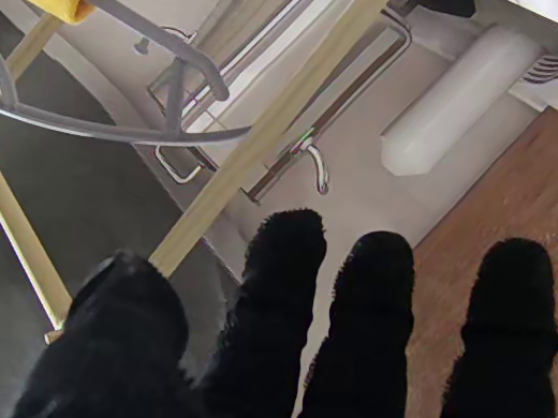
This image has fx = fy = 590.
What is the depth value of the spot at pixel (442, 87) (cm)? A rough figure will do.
52 centimetres
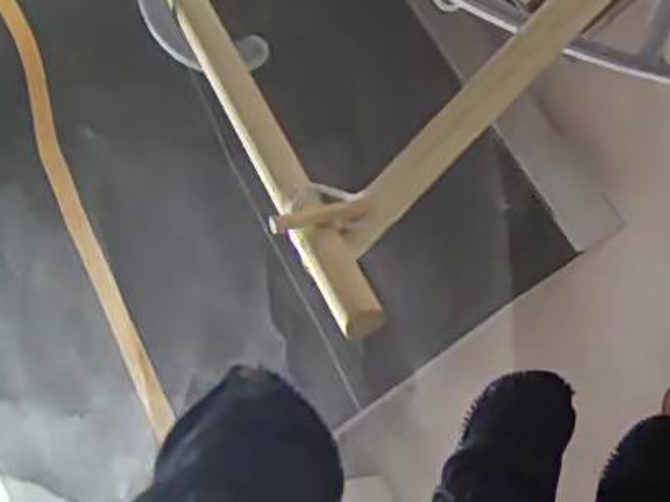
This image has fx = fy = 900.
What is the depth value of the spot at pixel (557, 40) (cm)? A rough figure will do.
30 centimetres
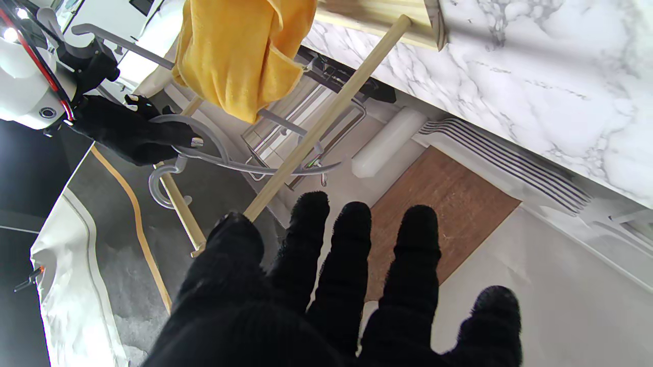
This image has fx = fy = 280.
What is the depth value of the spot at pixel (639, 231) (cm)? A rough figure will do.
32 centimetres
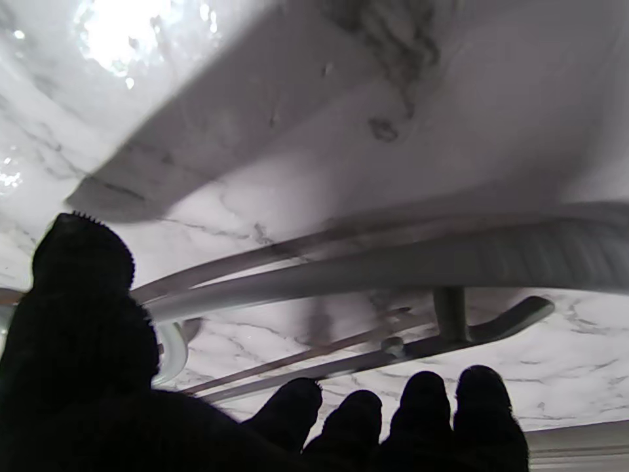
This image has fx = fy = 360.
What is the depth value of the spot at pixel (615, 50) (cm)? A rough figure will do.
7 centimetres
